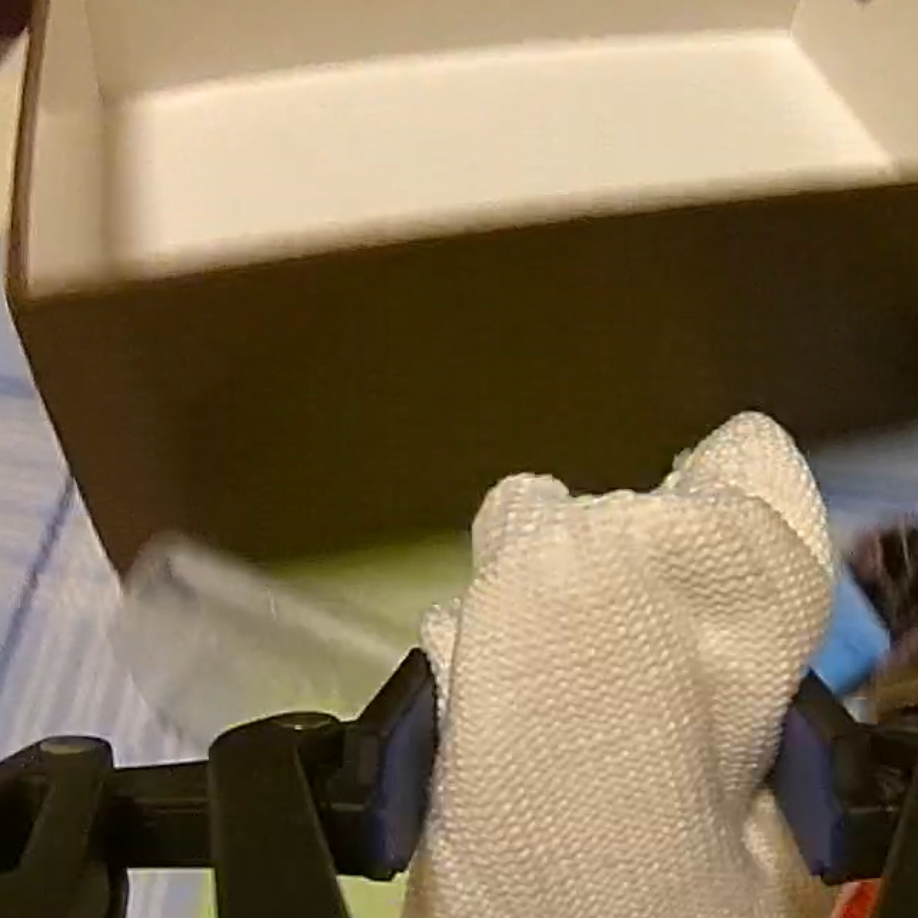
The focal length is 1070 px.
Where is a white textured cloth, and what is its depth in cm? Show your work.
Location: (618, 661)
Edge pixels: (438, 687), (793, 691)
Size in pixels = √((793 - 438)² + (691 - 687)²) = 355 px
Real size ≈ 4.3 cm
Depth = focal length × real size / size in pixels = 1070 × 4.3 / 355 = 13.0 cm
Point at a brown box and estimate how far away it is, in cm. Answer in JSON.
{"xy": [426, 165], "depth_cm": 41.4}
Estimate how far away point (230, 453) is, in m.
0.251
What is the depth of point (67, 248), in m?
0.269
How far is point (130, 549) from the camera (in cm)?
26.6
